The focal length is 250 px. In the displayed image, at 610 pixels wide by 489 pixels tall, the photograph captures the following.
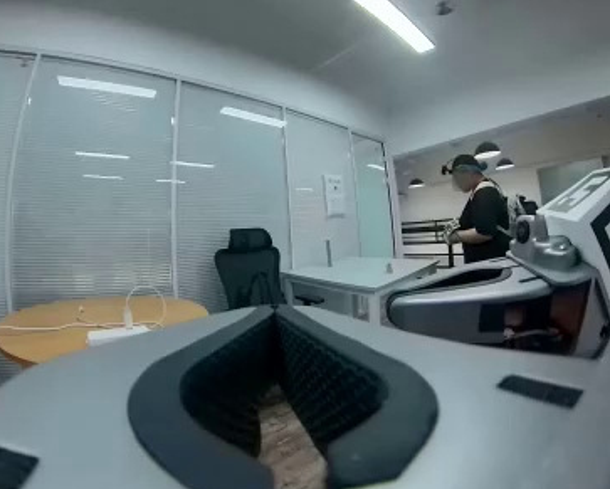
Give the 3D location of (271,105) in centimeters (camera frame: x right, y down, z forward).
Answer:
(-30.6, -133.5, 216.4)

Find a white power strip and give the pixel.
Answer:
[120, 335]

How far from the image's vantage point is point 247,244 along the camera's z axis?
179.6 centimetres

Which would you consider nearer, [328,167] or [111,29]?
[111,29]

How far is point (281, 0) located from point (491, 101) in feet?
9.191

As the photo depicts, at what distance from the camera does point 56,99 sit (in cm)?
99.0

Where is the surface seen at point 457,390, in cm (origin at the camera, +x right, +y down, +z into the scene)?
(3.8, 3.8, 5.8)

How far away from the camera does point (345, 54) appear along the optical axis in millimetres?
2580

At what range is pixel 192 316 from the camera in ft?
3.741

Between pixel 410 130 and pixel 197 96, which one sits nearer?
pixel 197 96

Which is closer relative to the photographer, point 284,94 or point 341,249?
point 284,94

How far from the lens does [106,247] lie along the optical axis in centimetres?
134.2

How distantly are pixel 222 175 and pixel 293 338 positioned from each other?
77.32 inches

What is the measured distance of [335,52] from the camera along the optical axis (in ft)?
8.878

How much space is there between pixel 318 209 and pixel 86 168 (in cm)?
206.2

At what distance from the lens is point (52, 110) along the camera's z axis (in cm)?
98.9

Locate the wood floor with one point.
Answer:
(284, 462)

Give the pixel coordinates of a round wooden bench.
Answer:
[39, 335]

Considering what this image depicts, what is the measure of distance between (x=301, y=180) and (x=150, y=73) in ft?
5.449

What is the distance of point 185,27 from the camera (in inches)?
59.87

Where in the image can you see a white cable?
[148,298]
